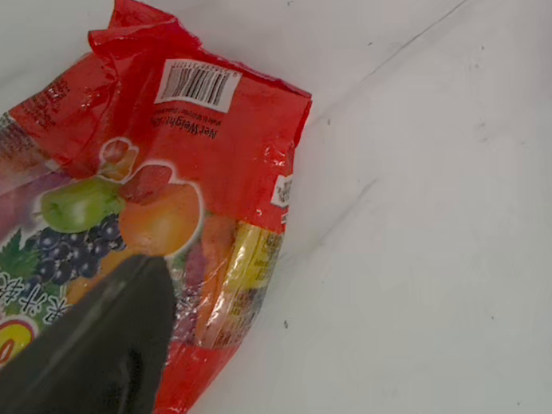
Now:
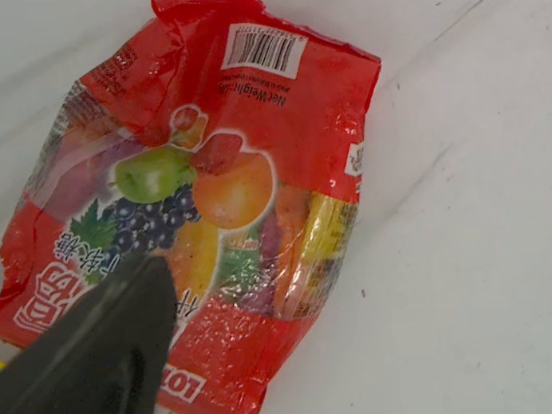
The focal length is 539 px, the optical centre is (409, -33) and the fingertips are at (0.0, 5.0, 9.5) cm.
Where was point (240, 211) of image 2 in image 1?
[166, 240]
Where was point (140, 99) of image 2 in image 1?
[70, 131]
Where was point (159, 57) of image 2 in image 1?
[93, 89]
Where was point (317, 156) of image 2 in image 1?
[245, 187]
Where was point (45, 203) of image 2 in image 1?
out of view
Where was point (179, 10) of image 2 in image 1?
[116, 45]
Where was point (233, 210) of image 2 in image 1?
[159, 239]
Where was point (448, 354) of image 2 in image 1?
[366, 381]
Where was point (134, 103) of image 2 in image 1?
[64, 135]
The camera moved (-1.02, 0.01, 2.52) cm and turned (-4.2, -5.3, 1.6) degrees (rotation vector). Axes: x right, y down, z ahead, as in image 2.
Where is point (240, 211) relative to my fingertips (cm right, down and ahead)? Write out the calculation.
Same point in image 1: (166, 240)
Lens distortion: small, but non-square pixels can throw off triangulation
Depth by eye ~ 23.2 cm
Right of the camera ~ -7.3 cm
Down from the camera ~ 9.8 cm
From the fingertips = (right, down, depth) - fingertips = (-7.3, 9.8, 23.2) - (0.0, 5.0, 9.5) = (-7.3, 4.8, 13.7) cm
Between the fingers? no
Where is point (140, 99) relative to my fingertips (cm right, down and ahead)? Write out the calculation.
Same point in image 1: (70, 131)
Lens distortion: small
Without the rotation = (70, 131) rotated by (4.2, 5.3, -1.6) degrees = (145, 90)
Shift in y = 90 - 99 = -9 px, too small to triangulate
Depth by eye ~ 25.9 cm
Right of the camera ~ -13.0 cm
Down from the camera ~ 5.9 cm
From the fingertips = (right, down, depth) - fingertips = (-13.0, 5.9, 25.9) - (0.0, 5.0, 9.5) = (-13.0, 0.9, 16.4) cm
Between the fingers? no
